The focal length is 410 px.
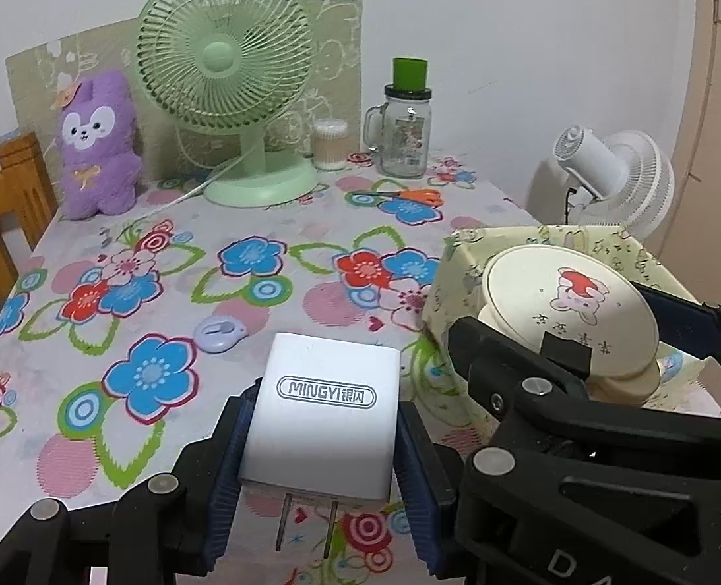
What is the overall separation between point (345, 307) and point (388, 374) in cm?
26.4

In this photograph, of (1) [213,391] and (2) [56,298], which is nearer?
(1) [213,391]

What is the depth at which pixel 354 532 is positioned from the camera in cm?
21.0

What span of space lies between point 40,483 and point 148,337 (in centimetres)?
16.4

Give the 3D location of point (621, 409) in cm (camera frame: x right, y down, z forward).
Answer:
(5.5, 2.3, 6.9)

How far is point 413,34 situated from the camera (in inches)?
23.90

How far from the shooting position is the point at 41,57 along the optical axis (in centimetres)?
40.4

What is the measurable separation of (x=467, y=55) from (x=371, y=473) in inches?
30.65

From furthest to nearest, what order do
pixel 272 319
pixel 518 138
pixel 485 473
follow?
1. pixel 518 138
2. pixel 272 319
3. pixel 485 473

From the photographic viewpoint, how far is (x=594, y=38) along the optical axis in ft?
2.274

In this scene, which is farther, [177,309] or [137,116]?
[137,116]

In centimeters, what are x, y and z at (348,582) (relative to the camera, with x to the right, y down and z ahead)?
(-0.2, 16.1, 18.5)

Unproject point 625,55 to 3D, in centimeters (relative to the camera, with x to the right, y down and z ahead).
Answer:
(69.1, -59.8, 73.8)

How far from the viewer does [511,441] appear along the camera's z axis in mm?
73

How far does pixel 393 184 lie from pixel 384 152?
0.058 metres

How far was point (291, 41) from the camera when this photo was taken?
1.235ft

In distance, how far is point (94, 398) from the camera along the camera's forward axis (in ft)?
0.868

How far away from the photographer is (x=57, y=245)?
44.2 centimetres

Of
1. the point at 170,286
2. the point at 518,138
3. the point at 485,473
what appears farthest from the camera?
the point at 518,138

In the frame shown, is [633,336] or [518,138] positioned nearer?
[633,336]

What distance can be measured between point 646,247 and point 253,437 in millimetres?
1457

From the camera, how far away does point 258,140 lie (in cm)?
52.7

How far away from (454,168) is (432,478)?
0.660 meters
